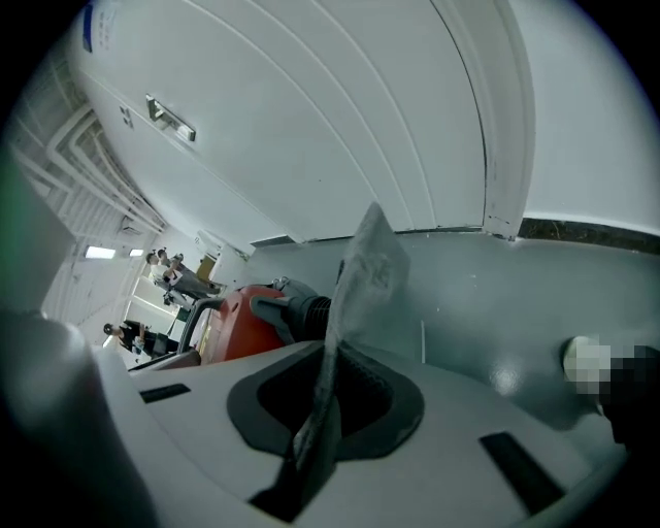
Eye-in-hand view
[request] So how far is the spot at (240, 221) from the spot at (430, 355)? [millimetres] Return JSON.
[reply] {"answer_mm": 1390}
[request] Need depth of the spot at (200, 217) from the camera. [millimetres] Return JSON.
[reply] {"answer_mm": 1488}
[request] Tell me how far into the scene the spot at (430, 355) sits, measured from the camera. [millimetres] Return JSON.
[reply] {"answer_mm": 357}
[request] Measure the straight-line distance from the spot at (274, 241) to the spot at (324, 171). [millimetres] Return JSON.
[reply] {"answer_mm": 934}
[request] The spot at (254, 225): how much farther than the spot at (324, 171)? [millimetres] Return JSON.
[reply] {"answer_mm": 652}
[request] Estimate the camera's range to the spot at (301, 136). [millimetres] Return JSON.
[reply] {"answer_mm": 356}
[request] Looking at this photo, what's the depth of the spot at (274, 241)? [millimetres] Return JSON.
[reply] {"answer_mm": 1265}
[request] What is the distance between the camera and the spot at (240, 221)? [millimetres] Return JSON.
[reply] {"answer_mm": 1120}
